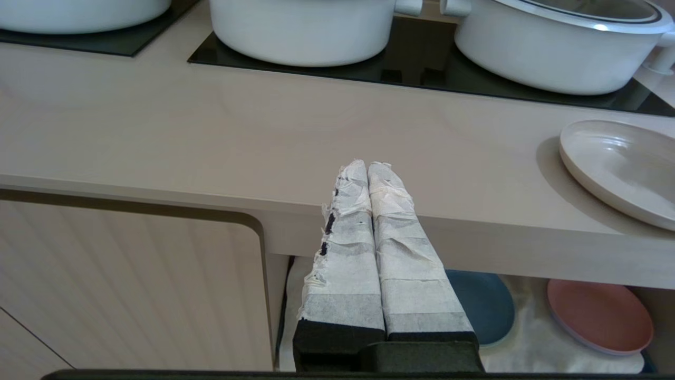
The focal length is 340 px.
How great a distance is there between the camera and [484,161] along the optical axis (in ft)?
1.36

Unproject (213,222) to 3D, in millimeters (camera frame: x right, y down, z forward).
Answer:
(-132, 29, 354)

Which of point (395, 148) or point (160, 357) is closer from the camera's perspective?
point (395, 148)

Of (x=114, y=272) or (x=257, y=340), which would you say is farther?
(x=257, y=340)

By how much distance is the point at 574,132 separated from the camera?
0.47m

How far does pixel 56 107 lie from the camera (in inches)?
16.17

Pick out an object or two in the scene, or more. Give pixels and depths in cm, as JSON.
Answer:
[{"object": "cupboard door", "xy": [126, 285], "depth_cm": 45.1}, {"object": "pink plate", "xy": [600, 316], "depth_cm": 74.2}, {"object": "blue plate", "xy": [485, 305], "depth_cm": 74.3}]

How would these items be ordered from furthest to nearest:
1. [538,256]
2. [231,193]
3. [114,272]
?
[114,272] > [538,256] > [231,193]

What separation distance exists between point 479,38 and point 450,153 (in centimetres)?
29.8

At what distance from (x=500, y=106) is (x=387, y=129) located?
0.21m

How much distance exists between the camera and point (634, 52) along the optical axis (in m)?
0.52

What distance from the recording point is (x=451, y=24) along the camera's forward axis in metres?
0.78

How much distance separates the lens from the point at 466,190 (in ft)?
1.22

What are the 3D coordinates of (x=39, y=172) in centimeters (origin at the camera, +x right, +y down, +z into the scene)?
(-29.3, -2.1, 32.8)

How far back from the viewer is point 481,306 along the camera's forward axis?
2.442 feet

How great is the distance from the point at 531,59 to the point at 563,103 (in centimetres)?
8.9

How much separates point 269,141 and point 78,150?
0.655 feet

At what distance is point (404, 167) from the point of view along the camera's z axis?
0.39 m
